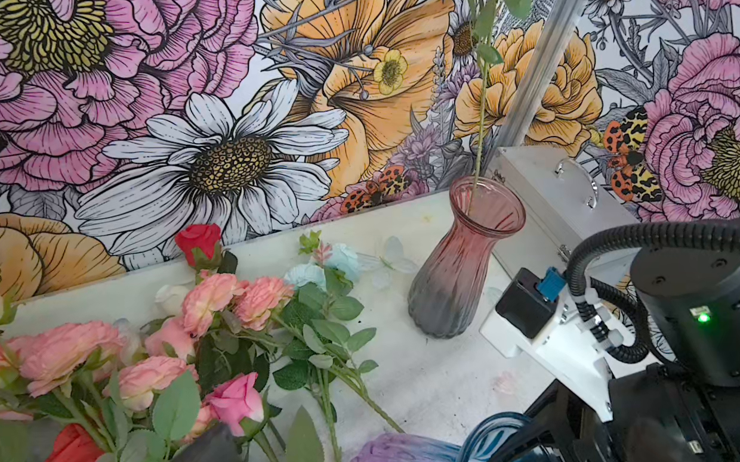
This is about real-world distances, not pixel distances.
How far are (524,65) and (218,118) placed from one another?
57.0 centimetres

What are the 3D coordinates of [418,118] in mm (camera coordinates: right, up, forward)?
(90, 187, 704)

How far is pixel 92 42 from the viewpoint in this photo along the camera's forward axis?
42.2 cm

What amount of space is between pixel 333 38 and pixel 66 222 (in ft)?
1.219

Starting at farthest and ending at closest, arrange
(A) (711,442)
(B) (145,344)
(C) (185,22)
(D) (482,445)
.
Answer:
(B) (145,344) > (C) (185,22) > (D) (482,445) > (A) (711,442)

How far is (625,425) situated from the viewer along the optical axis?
0.219 meters

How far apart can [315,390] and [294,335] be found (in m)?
0.067

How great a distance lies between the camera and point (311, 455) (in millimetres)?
426

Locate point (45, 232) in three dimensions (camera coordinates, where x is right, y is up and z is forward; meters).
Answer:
(-0.359, -0.001, 0.525)

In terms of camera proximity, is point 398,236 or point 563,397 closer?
point 563,397

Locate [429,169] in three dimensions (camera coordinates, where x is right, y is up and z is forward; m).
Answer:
(0.126, 0.121, 0.817)

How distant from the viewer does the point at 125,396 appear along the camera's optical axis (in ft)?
1.303

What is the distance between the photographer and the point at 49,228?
1.716 ft

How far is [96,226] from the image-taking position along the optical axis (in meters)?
0.548

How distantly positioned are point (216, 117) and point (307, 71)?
0.124m

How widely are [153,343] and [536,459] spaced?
406 mm

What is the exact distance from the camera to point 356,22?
0.529 m

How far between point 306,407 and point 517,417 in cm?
28.5

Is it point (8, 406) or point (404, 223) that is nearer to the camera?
point (8, 406)

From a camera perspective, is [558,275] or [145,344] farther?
[145,344]

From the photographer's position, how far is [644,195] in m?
0.647

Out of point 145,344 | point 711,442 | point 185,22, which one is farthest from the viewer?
point 145,344

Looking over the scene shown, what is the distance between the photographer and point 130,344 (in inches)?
18.50
